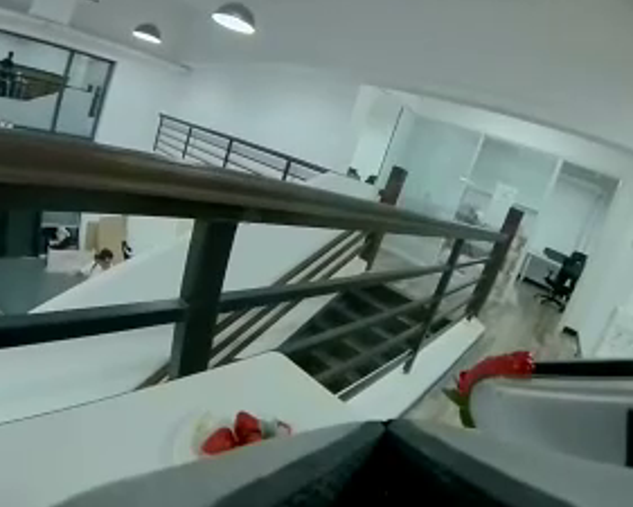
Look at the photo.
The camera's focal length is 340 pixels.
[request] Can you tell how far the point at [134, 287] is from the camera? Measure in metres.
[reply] Somewhere near 2.113 m.
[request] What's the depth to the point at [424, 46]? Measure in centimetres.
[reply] The depth is 319.9 cm.
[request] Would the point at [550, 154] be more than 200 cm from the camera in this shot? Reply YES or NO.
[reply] YES.
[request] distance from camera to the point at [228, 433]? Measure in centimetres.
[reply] 33.4 cm from the camera.
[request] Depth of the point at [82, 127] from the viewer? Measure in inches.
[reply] Looks like 212.3 in.
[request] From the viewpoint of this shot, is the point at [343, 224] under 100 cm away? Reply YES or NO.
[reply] YES.
